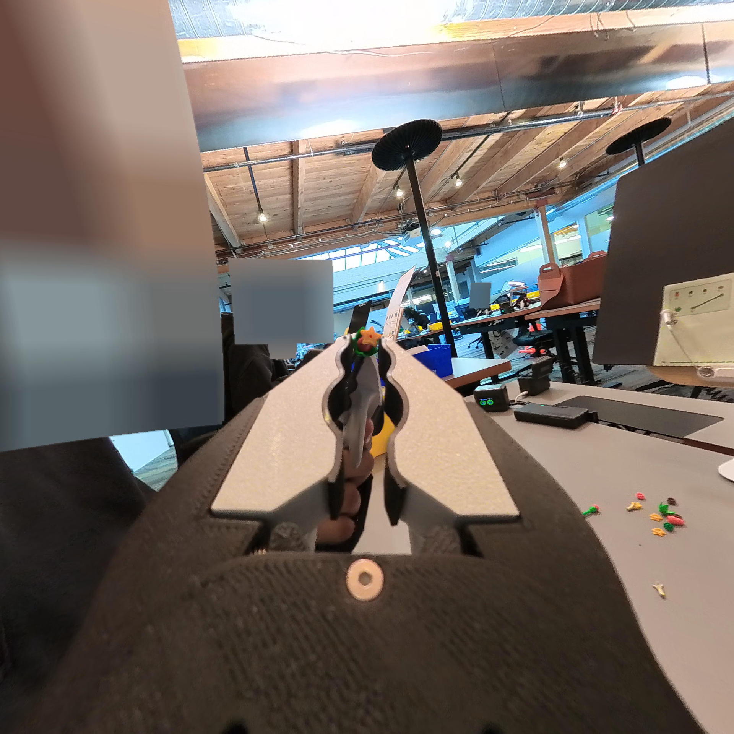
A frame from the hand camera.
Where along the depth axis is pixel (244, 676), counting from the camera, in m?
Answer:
Approximately 0.04 m
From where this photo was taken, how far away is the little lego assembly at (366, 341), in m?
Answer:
Approximately 0.15 m
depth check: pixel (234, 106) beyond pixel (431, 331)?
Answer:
No
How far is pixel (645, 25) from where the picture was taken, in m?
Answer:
Approximately 2.52 m
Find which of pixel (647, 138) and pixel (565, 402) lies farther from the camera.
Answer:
Pixel (647, 138)
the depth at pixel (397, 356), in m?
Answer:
Approximately 0.12 m
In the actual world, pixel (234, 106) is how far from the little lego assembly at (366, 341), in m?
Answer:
Approximately 2.78 m
